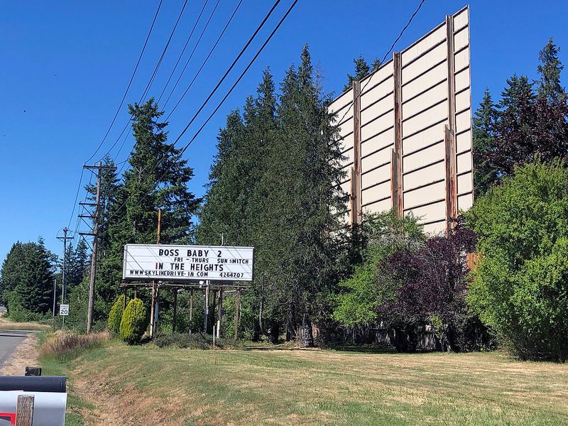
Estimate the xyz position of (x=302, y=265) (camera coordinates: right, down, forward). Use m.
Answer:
(1.13, 3.17, 37.75)

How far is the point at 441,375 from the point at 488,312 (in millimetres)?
7296

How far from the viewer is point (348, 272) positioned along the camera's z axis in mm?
38844

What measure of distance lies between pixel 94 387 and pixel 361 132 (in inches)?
1291

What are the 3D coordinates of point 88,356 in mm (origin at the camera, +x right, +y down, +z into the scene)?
(-9172, 6742, 29531)

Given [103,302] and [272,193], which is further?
[103,302]

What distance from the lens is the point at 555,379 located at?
1681 cm

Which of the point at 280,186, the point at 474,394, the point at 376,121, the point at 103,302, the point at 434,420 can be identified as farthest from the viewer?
the point at 103,302

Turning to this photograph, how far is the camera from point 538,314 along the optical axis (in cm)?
2227

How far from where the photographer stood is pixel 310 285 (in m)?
37.9

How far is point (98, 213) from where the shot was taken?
44969mm

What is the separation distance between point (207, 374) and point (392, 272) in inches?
726

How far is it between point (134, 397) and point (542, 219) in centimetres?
1536

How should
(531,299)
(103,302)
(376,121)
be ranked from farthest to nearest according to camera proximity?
(103,302) → (376,121) → (531,299)

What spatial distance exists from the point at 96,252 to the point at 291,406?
34485mm

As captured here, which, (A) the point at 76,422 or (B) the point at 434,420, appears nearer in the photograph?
(B) the point at 434,420

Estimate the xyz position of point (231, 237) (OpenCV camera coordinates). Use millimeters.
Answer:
(-4244, 1965, 50531)

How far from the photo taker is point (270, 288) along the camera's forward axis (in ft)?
126

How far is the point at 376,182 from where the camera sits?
154ft

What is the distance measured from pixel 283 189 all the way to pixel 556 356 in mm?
19668

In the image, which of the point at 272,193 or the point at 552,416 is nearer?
the point at 552,416

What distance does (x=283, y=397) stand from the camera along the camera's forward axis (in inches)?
480

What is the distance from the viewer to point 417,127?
42.2m
